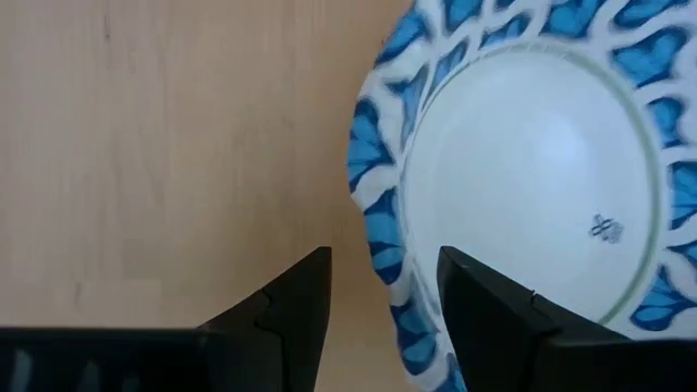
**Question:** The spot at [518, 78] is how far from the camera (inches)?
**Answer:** approximately 5.4 in

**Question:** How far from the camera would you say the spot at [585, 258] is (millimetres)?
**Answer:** approximately 142 mm

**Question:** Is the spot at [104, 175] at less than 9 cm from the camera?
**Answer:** no

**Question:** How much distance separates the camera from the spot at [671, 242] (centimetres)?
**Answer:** approximately 14.2 cm

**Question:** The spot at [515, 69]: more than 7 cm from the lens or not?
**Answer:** yes

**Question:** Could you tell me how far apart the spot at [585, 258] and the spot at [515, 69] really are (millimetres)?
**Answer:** approximately 81 mm

